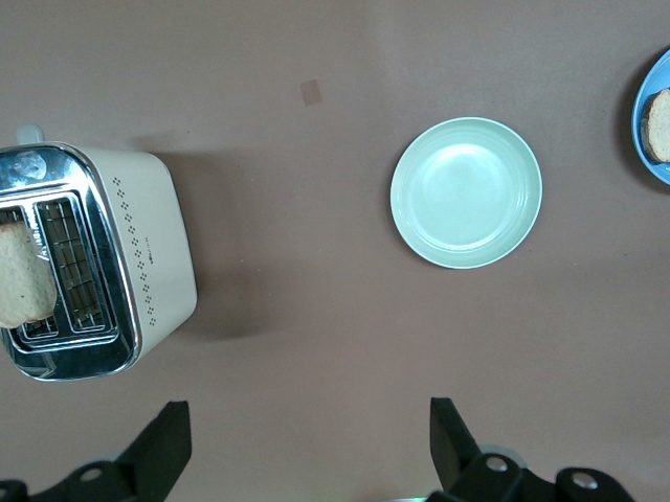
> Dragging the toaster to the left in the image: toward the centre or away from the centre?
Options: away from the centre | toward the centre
away from the centre
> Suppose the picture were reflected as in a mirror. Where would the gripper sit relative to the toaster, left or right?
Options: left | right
left
